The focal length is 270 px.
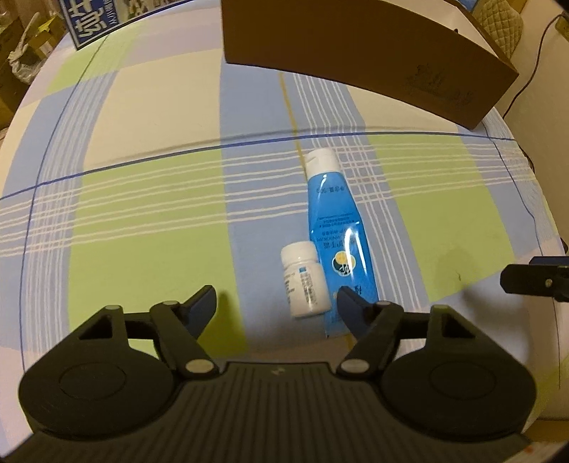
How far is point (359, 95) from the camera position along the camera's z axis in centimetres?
27.3

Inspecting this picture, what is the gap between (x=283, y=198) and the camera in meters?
0.22

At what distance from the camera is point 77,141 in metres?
0.22

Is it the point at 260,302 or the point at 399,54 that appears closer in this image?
the point at 260,302

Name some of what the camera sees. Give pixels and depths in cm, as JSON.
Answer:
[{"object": "glossy blue tube", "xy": [337, 235], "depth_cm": 19.2}, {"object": "small white pill bottle", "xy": [304, 283], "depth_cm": 16.2}, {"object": "checked tablecloth", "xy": [149, 228], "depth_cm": 19.6}]

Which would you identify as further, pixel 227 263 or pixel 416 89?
pixel 416 89

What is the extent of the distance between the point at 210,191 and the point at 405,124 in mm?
226

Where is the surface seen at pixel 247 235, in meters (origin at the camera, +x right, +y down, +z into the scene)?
(-0.023, 0.007, 0.201)

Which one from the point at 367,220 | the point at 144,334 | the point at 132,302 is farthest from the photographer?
the point at 367,220

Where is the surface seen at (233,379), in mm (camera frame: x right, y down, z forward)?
(-11, 37, 56)

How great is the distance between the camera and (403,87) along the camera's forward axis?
257 millimetres

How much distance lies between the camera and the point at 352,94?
0.27 metres

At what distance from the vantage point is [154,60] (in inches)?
10.94

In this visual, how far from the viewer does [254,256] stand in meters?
0.20

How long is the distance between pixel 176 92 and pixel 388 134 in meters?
0.24

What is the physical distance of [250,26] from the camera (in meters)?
0.22

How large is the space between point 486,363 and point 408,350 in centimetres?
13.6

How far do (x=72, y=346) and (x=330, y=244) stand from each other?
17.0 cm
